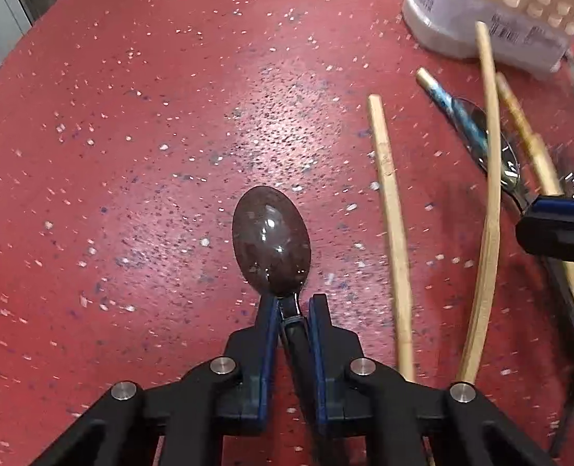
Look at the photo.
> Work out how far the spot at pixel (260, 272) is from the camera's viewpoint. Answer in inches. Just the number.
4.9
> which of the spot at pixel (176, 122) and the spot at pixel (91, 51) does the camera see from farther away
spot at pixel (91, 51)
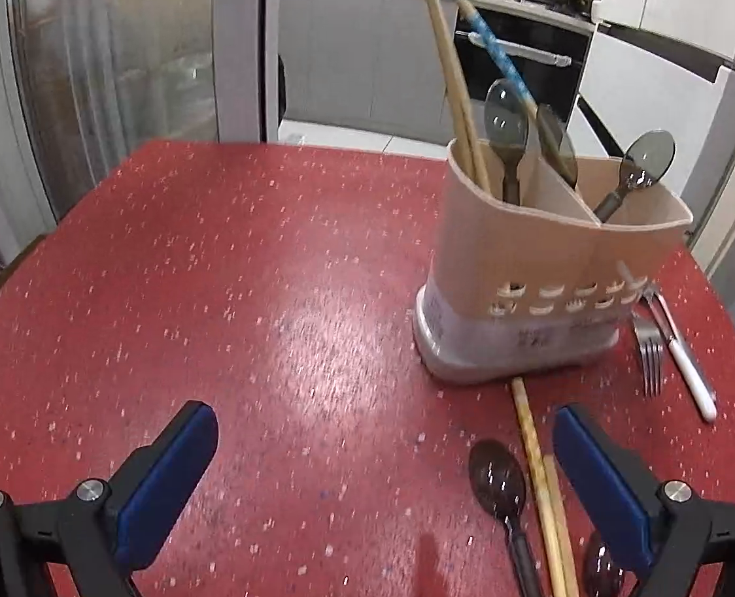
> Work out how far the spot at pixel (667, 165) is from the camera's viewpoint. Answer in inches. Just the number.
7.9
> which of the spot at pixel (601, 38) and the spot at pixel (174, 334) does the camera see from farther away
spot at pixel (601, 38)
